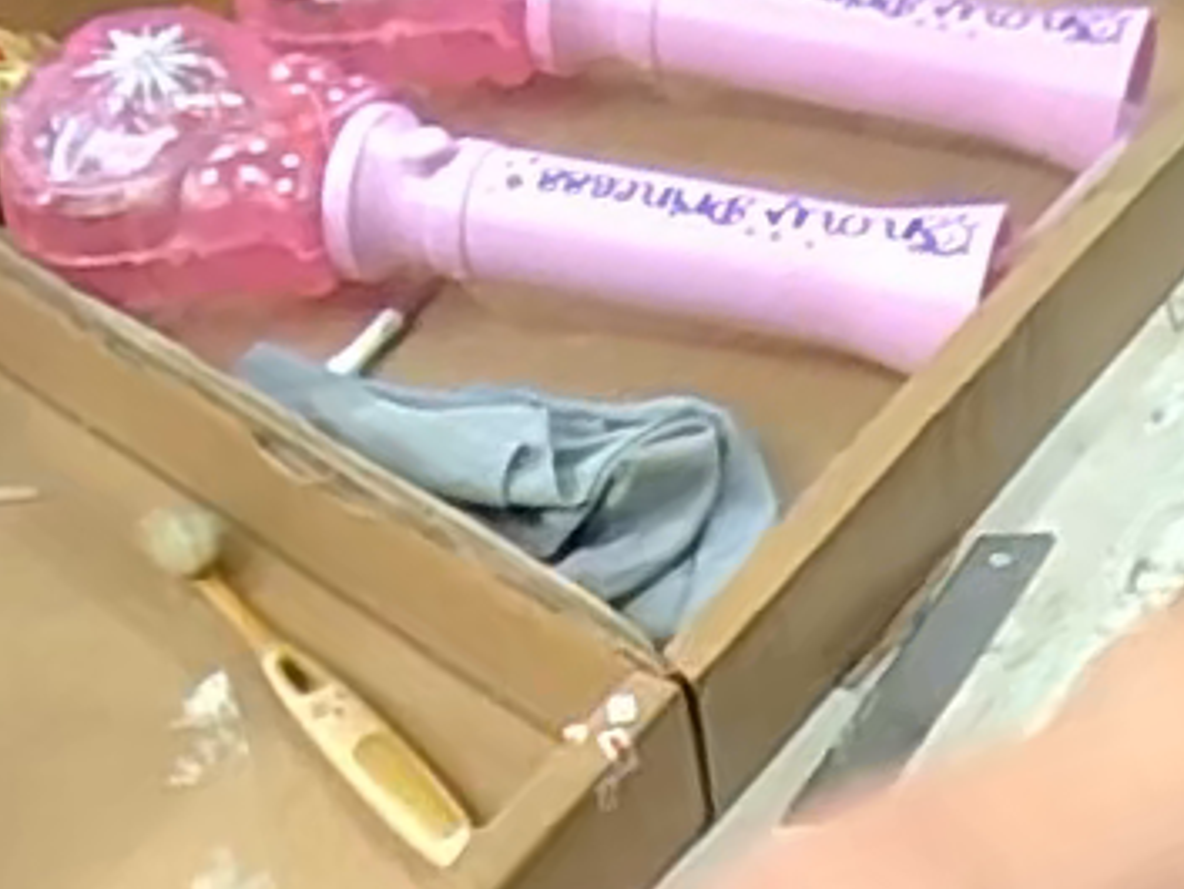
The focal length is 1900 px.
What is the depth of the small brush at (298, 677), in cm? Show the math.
Edge pixels: (154, 511), (461, 857)
Real span across the view ≈ 11.2 cm
Span in the image = √((461 - 154)² + (857 - 511)²) = 463 px
Distance = focal length · real span / span in the image = 1900 · 11.2 / 463 = 46.0 cm
